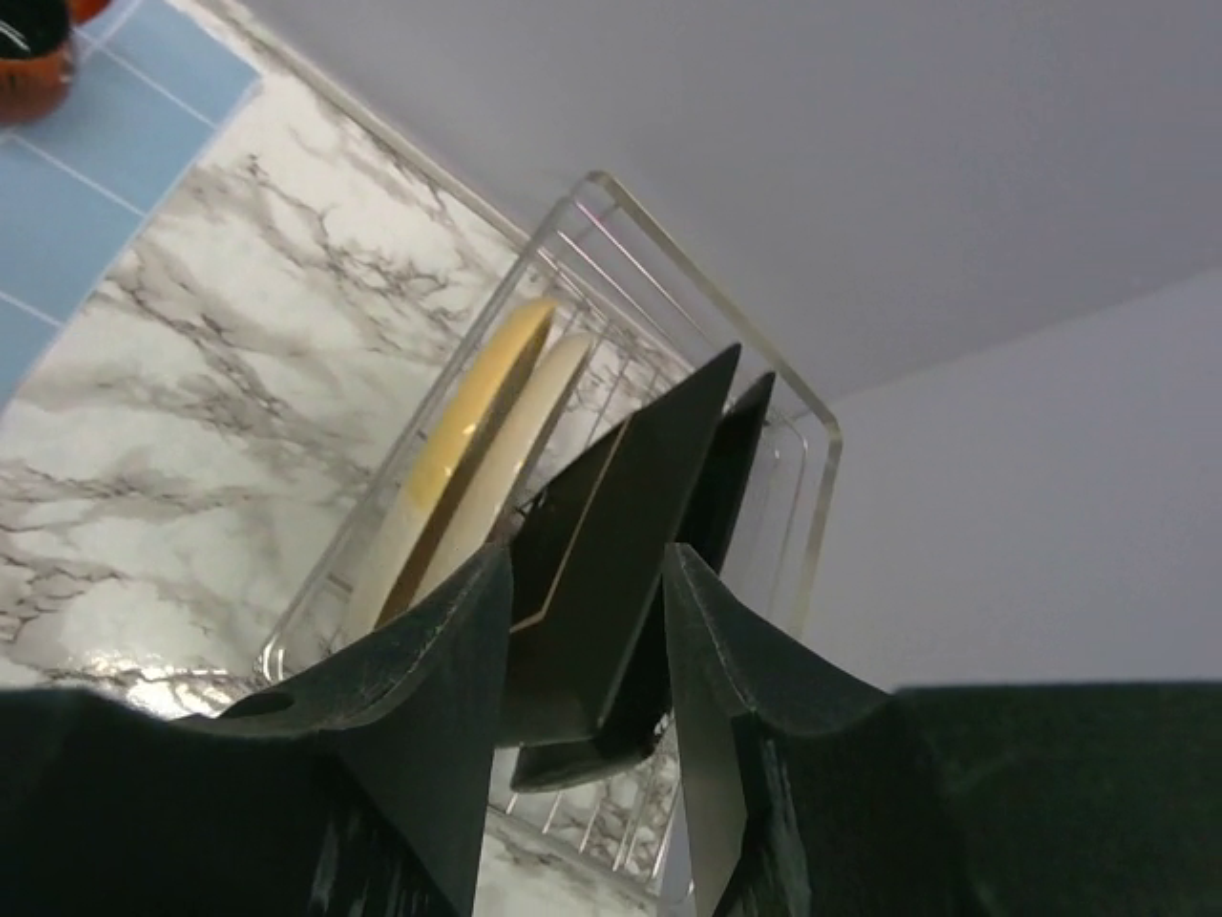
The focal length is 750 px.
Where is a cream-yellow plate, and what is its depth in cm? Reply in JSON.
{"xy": [430, 495], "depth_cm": 28.8}
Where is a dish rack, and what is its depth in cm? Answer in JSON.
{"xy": [625, 285], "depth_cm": 62.2}
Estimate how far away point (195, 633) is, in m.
0.39
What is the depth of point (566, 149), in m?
0.54
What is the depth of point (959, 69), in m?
0.42
